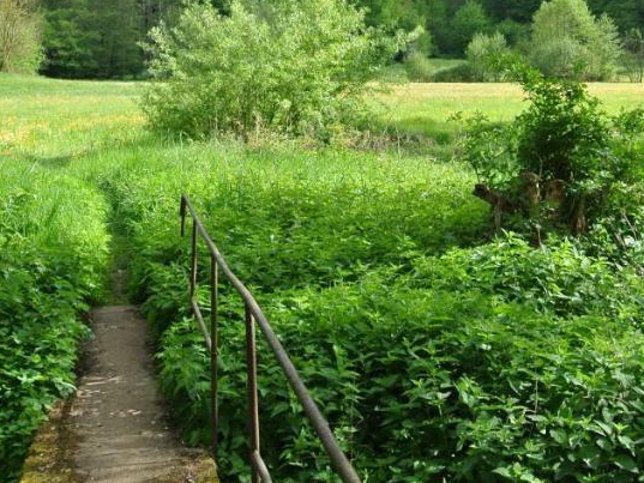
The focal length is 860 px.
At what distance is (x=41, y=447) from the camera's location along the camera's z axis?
5695 mm

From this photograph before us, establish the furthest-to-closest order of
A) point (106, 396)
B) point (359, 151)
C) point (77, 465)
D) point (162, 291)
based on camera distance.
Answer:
point (359, 151) > point (162, 291) > point (106, 396) > point (77, 465)

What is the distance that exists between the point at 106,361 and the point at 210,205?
14.7 ft

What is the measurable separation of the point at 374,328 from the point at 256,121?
14.0 meters

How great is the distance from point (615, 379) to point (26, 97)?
4327 cm

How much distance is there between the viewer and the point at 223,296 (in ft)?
25.7

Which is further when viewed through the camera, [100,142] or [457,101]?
[457,101]

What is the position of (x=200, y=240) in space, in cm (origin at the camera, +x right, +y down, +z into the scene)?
(-136, -4, 975)

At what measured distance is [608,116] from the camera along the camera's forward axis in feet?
32.2

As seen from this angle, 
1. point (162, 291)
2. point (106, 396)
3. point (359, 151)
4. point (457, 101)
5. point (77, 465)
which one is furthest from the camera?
point (457, 101)

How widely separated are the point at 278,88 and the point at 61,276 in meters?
12.3

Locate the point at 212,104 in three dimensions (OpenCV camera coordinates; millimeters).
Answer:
(-2580, -3260, 20131)

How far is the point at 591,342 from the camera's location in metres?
6.12

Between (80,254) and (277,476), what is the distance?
16.1ft

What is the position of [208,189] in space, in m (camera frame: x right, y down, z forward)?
(-1.69, -0.79, 12.82)

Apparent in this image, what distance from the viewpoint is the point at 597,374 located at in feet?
18.3

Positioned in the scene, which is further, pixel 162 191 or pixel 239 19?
pixel 239 19

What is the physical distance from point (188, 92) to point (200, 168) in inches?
239

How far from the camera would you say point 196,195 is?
12.5 m

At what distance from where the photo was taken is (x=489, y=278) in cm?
780

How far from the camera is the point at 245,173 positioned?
46.9ft

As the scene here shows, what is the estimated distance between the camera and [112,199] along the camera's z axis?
14.6 meters
